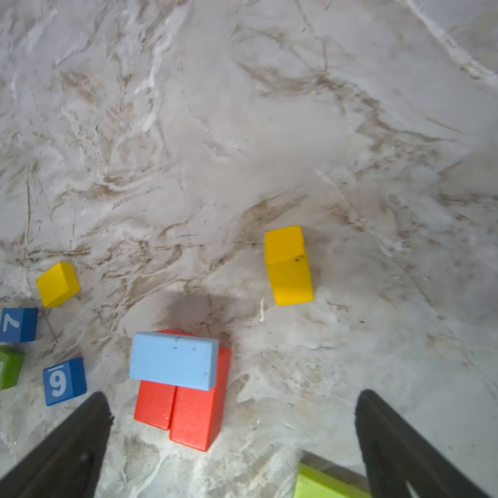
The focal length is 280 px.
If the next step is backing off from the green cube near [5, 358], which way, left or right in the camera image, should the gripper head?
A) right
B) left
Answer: A
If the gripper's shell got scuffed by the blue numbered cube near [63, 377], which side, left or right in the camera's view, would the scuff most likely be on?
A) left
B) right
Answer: A
